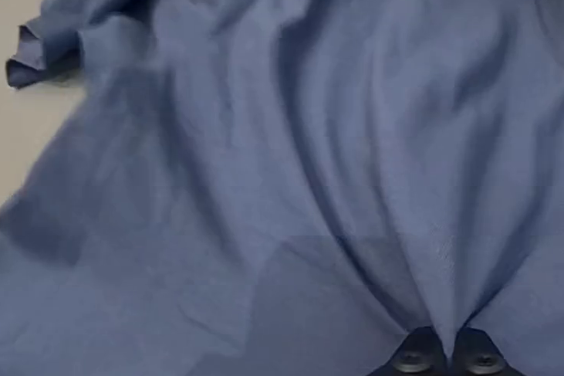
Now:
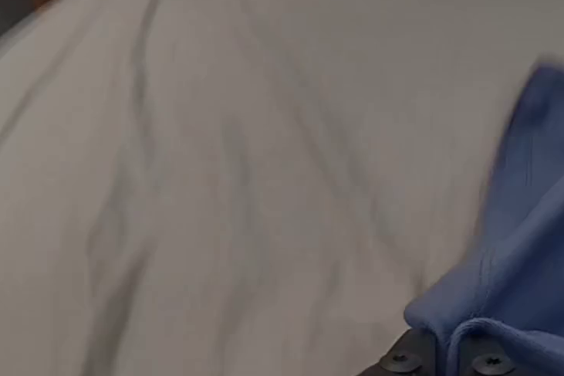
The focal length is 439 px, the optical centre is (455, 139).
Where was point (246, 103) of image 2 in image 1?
out of view
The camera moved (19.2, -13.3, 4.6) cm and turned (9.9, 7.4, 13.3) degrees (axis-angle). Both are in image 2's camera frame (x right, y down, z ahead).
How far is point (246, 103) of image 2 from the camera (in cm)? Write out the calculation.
Same point in image 1: out of view, so can't triangulate
Depth by eye ≈ 34.0 cm
